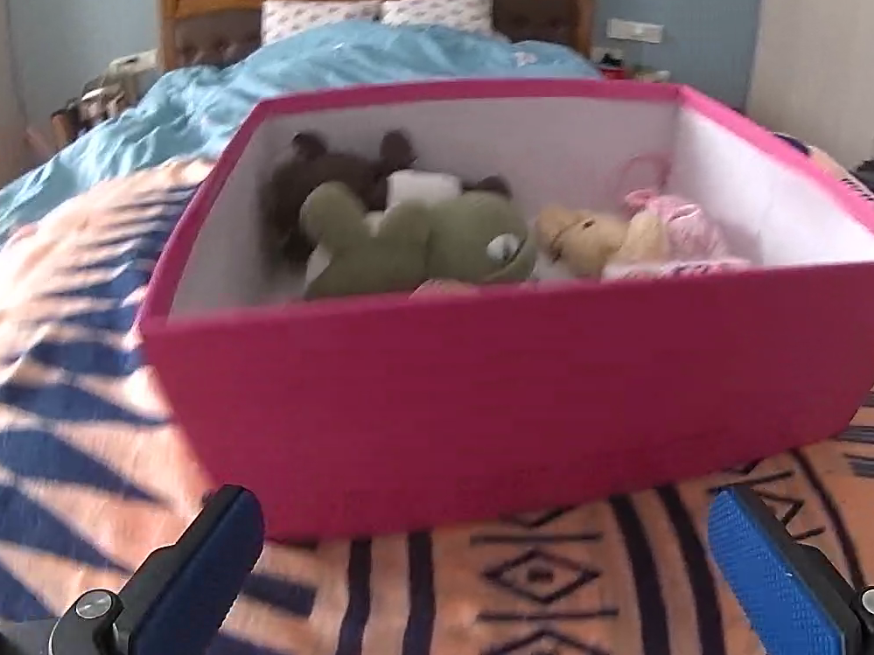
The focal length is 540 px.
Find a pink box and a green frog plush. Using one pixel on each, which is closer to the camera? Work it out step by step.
Pink box: pixel (364, 415), depth ≈ 14.9 cm
Green frog plush: pixel (471, 238), depth ≈ 26.1 cm
Comparison: 14.9 < 26.1
Answer: pink box
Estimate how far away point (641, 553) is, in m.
0.19
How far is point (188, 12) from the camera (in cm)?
168.2
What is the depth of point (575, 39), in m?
1.90
